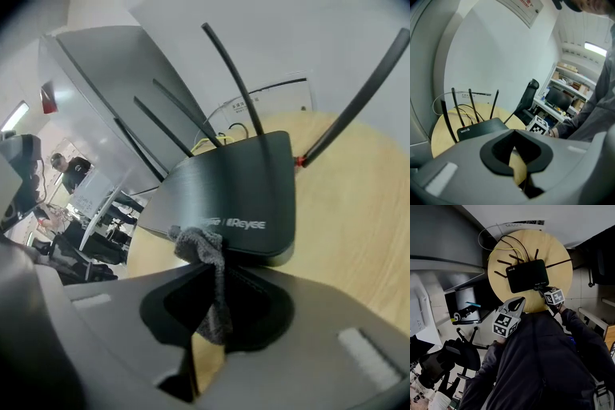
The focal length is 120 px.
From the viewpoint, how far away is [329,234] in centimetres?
7.6

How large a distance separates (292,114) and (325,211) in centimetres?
30.8

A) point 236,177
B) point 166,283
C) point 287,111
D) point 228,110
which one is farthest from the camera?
point 228,110

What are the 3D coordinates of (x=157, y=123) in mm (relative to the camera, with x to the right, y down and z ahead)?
(-103, -172, 224)

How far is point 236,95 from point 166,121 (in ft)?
1.071

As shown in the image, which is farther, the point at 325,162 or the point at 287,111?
the point at 287,111

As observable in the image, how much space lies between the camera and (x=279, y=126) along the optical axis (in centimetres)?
22.3

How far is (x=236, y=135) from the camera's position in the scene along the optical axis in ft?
1.037

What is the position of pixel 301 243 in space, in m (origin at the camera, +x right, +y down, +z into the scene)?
(0.089, 0.037, 0.090)

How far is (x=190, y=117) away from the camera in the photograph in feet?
0.636

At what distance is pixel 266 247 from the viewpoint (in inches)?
2.78

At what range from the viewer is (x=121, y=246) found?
2.007ft

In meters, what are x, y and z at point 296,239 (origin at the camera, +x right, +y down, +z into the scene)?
(0.087, 0.034, 0.095)

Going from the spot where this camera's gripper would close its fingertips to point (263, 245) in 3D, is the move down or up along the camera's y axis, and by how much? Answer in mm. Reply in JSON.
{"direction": "up", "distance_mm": 24}

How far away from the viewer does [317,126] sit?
0.153m

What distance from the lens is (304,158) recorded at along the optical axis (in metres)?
0.106

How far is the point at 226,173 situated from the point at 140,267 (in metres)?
0.228

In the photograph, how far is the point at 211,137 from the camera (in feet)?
0.695

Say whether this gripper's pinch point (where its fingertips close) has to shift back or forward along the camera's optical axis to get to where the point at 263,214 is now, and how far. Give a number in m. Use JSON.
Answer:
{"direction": "back", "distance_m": 0.022}

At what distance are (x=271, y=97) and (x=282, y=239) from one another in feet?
1.346

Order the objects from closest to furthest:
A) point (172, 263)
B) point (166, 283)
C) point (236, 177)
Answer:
point (166, 283) < point (236, 177) < point (172, 263)

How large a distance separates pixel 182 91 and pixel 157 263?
0.802 meters

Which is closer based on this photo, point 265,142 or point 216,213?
point 216,213

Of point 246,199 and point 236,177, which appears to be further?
point 236,177

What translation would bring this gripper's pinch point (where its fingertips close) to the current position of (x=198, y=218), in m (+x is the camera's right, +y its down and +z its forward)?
(-0.012, -0.036, 0.017)

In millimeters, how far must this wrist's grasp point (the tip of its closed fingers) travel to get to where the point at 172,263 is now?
89

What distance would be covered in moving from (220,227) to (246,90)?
18.5 centimetres
